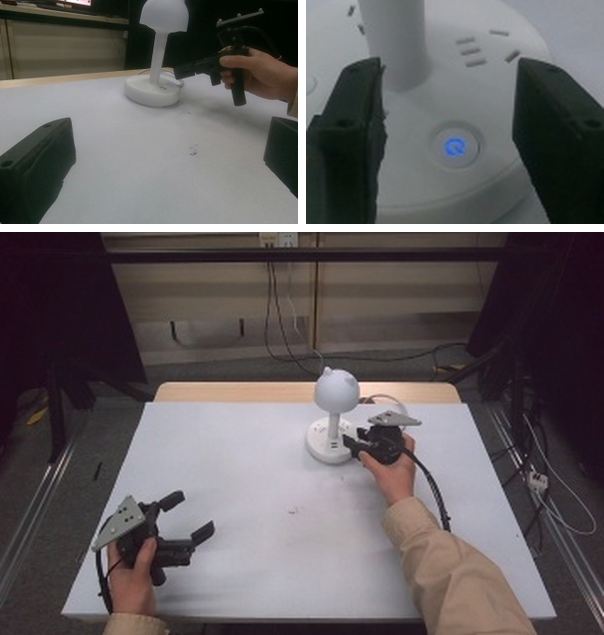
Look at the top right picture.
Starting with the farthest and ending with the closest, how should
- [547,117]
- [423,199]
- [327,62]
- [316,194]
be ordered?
[327,62]
[423,199]
[547,117]
[316,194]

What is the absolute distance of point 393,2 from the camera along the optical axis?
0.387 feet

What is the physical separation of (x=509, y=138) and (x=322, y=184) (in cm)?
7.9

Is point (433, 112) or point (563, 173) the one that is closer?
point (563, 173)

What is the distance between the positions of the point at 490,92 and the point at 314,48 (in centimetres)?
7.2

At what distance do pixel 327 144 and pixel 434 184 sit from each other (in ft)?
0.183

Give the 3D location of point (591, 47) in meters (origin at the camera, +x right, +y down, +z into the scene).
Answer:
(0.064, -0.031, 0.202)

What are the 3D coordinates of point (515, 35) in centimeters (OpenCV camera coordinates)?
(2.3, -3.0, 16.3)

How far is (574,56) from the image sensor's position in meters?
0.198

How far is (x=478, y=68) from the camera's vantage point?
0.151 m

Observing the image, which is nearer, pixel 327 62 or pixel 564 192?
pixel 564 192

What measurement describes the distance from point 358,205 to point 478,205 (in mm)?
56

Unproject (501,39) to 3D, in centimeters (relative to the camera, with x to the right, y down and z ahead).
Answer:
(1.8, -2.8, 16.1)

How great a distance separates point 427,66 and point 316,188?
89 millimetres

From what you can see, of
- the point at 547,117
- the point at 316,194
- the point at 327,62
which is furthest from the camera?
the point at 327,62

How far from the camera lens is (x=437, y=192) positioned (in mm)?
122

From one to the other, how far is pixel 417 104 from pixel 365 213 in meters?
0.066

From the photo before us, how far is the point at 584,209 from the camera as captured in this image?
80mm

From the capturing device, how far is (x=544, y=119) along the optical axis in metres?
0.088

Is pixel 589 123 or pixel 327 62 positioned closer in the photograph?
pixel 589 123

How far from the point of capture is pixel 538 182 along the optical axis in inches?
3.68

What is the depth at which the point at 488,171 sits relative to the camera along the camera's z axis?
0.127m

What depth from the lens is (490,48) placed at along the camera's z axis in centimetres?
15.8
